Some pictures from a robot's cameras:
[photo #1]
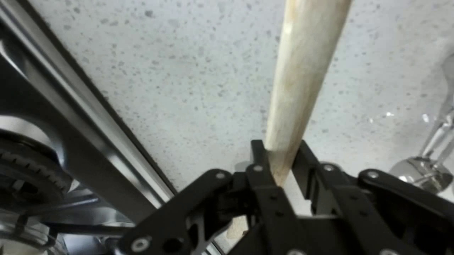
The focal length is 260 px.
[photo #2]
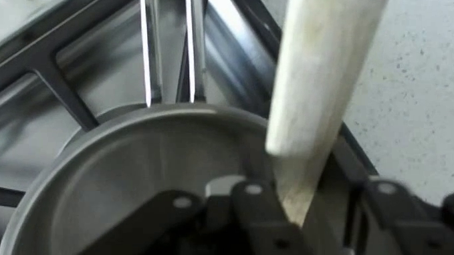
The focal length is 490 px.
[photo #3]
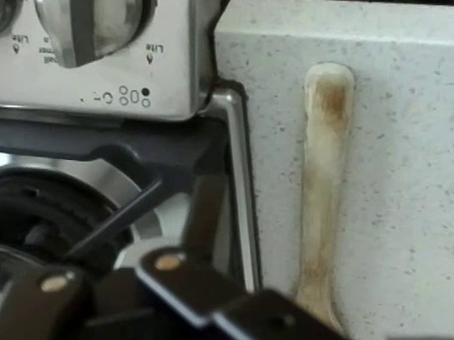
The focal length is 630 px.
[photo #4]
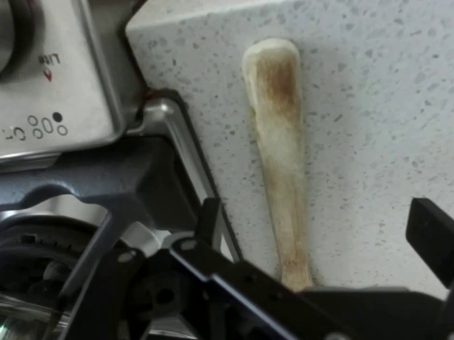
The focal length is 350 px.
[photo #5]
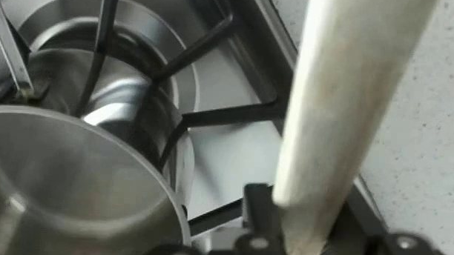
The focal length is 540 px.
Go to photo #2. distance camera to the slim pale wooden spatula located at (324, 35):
12 centimetres
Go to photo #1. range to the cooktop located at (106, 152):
18 centimetres
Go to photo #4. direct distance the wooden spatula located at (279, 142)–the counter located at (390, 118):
5 centimetres
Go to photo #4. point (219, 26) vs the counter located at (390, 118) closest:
Point (219, 26)
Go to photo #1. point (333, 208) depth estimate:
10 centimetres
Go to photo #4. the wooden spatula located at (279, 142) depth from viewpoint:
16 centimetres
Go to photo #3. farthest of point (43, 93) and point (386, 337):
Point (386, 337)
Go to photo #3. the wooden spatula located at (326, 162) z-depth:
33 centimetres
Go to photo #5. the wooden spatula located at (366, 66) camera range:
11 centimetres
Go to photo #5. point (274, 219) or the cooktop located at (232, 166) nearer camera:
Point (274, 219)
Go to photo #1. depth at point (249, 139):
20 centimetres
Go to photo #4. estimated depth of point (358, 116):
16 centimetres
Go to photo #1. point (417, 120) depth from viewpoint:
18 centimetres
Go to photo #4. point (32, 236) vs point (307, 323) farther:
Point (32, 236)
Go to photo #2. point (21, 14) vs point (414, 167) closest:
Point (21, 14)
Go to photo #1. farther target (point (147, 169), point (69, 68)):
Point (147, 169)
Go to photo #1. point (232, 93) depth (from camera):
16 centimetres
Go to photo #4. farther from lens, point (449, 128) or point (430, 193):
Point (430, 193)
